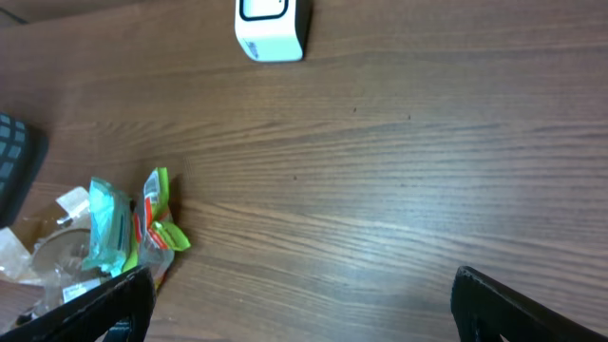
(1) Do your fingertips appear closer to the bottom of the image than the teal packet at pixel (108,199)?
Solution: yes
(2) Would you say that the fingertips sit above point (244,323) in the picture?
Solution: yes
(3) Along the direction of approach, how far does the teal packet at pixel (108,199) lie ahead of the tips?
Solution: 0.285 meters
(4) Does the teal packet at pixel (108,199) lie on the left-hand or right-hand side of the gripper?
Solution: left
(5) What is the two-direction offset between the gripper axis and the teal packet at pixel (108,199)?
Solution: 0.262 meters left, 0.138 meters down
